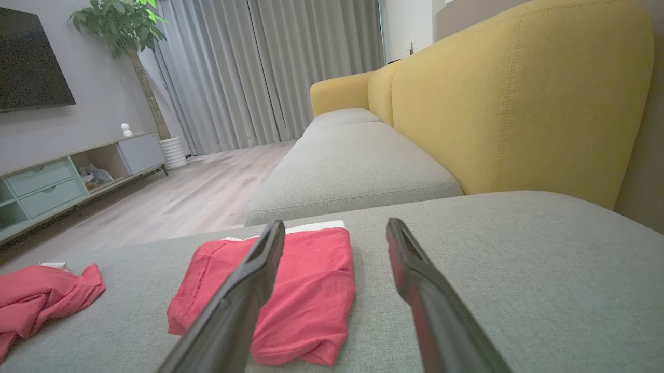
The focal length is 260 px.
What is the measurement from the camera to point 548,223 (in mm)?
323

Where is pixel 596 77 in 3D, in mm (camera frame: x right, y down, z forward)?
(475, -233, 433)

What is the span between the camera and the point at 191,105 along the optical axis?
11.533 ft

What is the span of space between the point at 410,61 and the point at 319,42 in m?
2.573

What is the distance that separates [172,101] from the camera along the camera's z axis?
3.494 meters

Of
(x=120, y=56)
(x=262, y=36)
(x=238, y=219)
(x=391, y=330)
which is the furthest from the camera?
(x=262, y=36)

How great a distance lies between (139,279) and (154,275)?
21 mm

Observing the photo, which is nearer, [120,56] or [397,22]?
[397,22]

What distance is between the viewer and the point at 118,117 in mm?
2632

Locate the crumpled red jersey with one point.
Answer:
(41,295)

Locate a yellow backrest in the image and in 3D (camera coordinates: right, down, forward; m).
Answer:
(508, 103), at (0.334, -0.197, 0.477)

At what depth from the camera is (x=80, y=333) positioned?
0.865 feet

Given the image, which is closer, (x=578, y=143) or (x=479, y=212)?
(x=479, y=212)

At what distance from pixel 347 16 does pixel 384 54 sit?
63.7cm

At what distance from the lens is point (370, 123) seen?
144.7 centimetres

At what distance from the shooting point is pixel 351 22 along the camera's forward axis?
3.091 meters

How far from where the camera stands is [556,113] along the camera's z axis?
0.461m

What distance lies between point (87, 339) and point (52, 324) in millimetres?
82

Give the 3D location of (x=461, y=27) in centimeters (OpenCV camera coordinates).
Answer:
(61.6, -86.2, 119.3)
